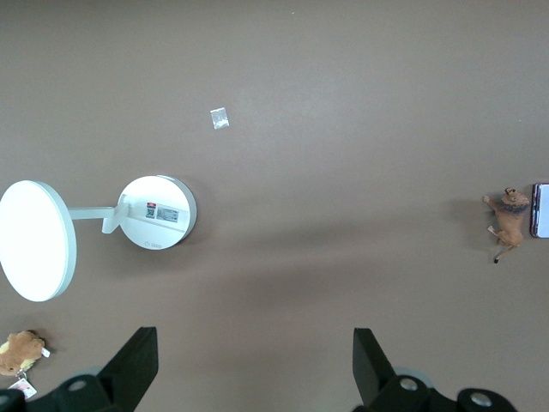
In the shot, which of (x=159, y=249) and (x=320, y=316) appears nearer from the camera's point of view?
(x=159, y=249)

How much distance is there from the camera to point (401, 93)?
510 mm

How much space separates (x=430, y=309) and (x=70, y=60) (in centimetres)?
71.2

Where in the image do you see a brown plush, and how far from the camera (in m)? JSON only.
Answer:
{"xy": [21, 352], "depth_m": 0.569}

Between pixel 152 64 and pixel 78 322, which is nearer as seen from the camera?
pixel 152 64

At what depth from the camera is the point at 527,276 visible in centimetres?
53.9

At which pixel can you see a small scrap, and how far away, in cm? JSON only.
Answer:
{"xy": [220, 118], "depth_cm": 52.7}

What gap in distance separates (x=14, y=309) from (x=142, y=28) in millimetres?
533

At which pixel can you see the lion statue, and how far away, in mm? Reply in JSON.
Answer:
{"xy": [509, 221], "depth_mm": 480}

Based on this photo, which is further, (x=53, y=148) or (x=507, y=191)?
(x=53, y=148)

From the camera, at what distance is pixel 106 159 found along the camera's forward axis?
1.784ft

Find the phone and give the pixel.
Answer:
(541, 209)

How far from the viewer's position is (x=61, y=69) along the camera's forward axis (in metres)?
0.527

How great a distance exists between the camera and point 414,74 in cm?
50.6

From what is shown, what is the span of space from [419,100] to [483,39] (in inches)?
4.98

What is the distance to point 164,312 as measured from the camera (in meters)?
0.576

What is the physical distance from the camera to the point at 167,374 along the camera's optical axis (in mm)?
592

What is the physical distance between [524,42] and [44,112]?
0.756 meters

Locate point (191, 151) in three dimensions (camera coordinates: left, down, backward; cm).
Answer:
(13.8, -9.4, -53.6)

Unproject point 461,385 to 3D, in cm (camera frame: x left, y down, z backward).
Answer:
(-31.7, 30.3, -56.7)

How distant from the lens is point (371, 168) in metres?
0.527
